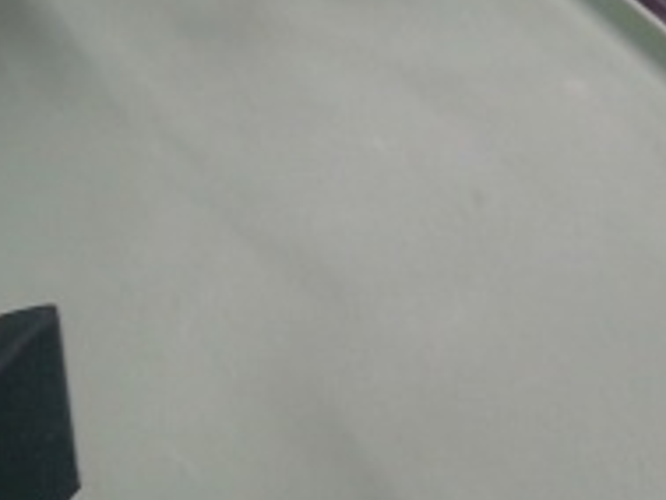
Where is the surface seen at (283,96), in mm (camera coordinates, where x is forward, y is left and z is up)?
(265, 16, 52)

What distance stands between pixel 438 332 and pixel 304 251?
47 millimetres

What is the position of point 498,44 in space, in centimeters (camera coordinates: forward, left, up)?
(27.4, -5.9, 7.3)

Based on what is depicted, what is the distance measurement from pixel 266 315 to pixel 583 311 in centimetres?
9.0

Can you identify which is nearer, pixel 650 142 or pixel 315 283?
pixel 315 283

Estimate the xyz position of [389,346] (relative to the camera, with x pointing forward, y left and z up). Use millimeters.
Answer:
(211, -16, -27)

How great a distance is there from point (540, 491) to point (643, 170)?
0.111 metres

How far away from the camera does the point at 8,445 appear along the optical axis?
0.256 ft

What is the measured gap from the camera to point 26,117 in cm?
26.4

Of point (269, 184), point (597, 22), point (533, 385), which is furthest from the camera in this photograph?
point (597, 22)

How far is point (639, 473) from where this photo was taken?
0.188 meters

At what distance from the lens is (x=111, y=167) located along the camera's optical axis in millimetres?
251

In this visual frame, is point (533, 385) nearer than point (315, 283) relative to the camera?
Yes

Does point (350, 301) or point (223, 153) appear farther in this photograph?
point (223, 153)

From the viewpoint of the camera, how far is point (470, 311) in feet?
0.709

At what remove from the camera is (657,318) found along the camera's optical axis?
21.2cm

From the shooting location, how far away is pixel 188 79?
0.271 m

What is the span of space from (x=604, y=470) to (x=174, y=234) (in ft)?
0.458

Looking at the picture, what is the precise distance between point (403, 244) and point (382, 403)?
51 millimetres

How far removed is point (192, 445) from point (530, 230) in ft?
0.381

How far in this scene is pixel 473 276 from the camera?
222 mm

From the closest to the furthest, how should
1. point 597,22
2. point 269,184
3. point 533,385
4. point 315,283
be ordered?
1. point 533,385
2. point 315,283
3. point 269,184
4. point 597,22

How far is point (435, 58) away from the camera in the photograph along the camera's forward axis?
27.2 cm
